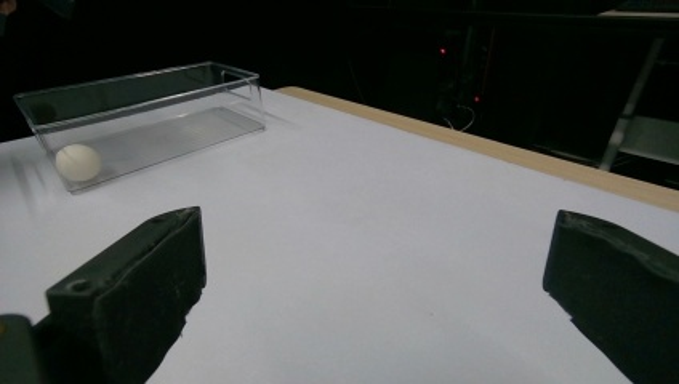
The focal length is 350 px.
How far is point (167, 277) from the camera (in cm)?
7.1
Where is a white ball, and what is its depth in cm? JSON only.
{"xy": [79, 160], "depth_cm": 36.6}
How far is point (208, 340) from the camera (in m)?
0.218
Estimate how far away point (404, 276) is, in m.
0.257
